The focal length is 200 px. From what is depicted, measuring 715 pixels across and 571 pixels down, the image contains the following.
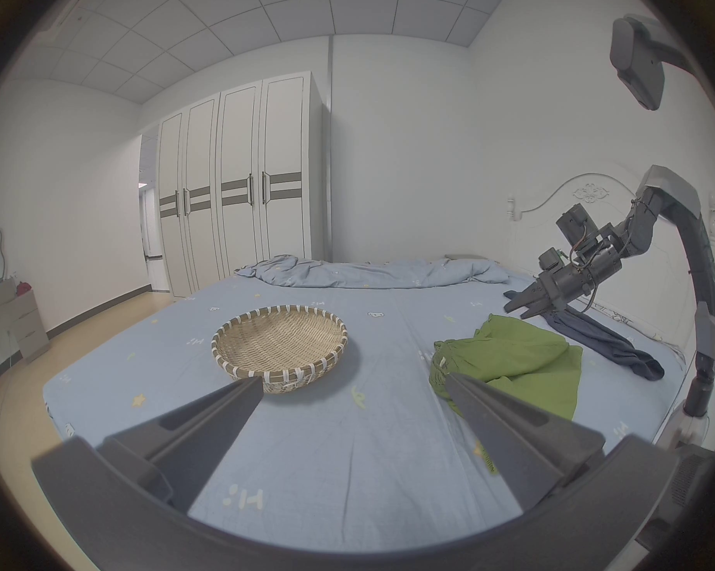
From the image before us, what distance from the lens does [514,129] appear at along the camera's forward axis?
1051 mm

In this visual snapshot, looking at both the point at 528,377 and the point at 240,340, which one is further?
the point at 240,340

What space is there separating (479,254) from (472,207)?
0.497 meters

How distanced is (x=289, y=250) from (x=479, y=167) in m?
1.969

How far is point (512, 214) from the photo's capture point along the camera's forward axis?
125.2 cm

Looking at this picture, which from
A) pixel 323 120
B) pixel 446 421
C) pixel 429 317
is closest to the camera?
pixel 446 421

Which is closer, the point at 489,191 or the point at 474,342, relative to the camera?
the point at 474,342

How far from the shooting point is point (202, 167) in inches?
47.52

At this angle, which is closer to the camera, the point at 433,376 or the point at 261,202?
the point at 433,376

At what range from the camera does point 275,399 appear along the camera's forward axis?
0.310 metres

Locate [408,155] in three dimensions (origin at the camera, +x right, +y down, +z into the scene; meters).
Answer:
(0.482, -1.211, 1.645)

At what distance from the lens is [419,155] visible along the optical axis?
1.639 metres

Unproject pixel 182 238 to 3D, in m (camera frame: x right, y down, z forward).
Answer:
(-1.543, -0.412, 1.386)

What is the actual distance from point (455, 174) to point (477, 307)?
1616 millimetres

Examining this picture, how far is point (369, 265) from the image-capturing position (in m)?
1.229

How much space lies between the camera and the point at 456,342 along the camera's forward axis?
0.446 meters

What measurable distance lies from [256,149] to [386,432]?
1718mm

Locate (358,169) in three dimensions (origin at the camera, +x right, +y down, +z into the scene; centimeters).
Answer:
(1.4, -107.2, 169.3)

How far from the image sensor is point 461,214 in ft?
5.905

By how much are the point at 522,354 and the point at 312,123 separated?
176.5 centimetres

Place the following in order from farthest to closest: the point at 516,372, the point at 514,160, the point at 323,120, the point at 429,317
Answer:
the point at 323,120
the point at 514,160
the point at 429,317
the point at 516,372

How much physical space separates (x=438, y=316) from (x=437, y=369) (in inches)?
13.19

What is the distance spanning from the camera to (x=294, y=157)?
121.6 cm
